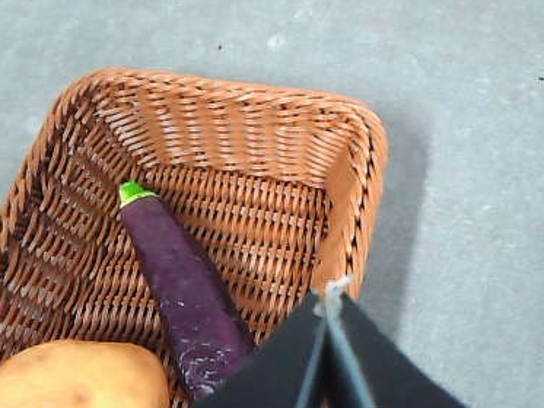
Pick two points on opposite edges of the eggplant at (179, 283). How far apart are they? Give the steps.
True size ≈ 3.3 cm
Opposite edges: (154, 295), (215, 268)
Apparent size = √((215 − 154)² + (295 − 268)²) = 67 px
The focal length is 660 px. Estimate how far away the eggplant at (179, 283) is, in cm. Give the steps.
Distance from the camera = focal length × true size / apparent size = 660 × 3.3 / 67 = 32.5 cm
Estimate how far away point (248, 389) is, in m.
0.088
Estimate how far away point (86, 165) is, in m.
0.382
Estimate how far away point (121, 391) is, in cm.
29.3
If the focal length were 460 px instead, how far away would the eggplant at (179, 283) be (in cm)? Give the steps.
Distance from the camera = focal length × true size / apparent size = 460 × 3.3 / 67 = 22.7 cm
